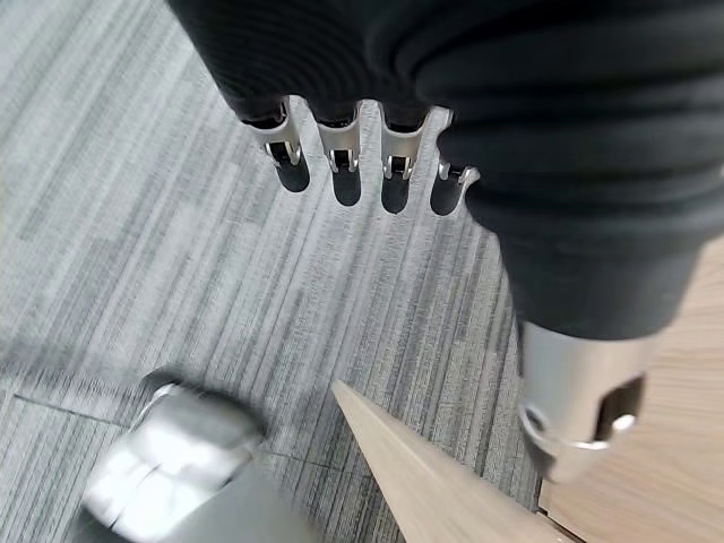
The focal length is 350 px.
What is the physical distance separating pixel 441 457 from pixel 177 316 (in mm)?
529

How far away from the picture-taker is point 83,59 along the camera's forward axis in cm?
62.1

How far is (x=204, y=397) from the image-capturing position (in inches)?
21.39

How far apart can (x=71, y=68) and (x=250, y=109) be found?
0.777 meters

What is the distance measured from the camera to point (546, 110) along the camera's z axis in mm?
46

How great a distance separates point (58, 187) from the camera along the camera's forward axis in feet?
1.888

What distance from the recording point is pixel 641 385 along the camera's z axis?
0.218 feet

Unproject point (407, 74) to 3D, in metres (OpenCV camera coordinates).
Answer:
(0.007, -0.036, 0.059)

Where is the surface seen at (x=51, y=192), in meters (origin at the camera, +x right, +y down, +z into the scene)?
(-0.505, -0.157, 0.572)

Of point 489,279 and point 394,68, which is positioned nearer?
point 394,68

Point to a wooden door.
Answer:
[441, 487]

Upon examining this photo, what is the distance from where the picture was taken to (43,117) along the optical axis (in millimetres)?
594

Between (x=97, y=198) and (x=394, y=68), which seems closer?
(x=394, y=68)

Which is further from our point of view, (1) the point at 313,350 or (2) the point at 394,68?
(1) the point at 313,350

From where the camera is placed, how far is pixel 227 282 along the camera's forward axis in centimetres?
58.0

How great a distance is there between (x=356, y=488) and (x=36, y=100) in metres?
0.829

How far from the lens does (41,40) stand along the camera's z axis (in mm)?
619

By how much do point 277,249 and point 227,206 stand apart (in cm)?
11.1
